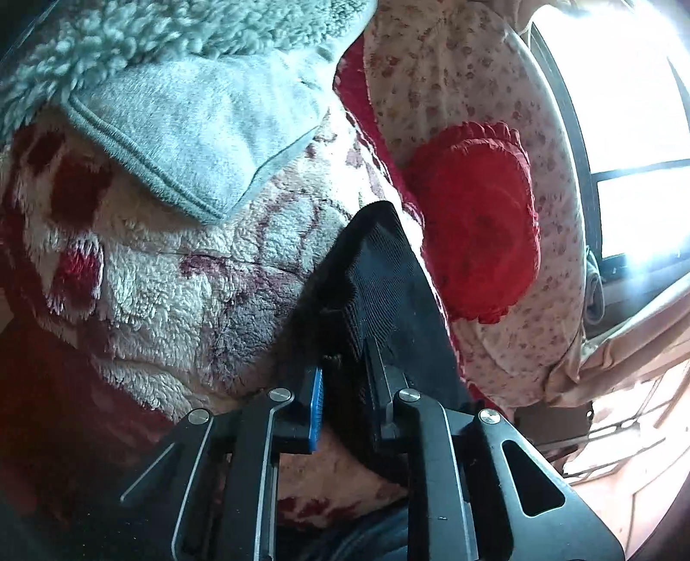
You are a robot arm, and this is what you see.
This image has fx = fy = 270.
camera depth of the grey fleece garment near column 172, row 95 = 2.6 inches.
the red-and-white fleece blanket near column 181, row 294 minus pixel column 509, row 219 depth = -12.9 inches.
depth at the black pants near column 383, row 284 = 6.2 inches.
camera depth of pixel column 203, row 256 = 3.8 inches.
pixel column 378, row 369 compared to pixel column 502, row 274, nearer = Pixel column 378, row 369.
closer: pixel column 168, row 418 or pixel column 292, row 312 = Pixel column 168, row 418.
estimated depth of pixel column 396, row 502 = 7.5 inches.
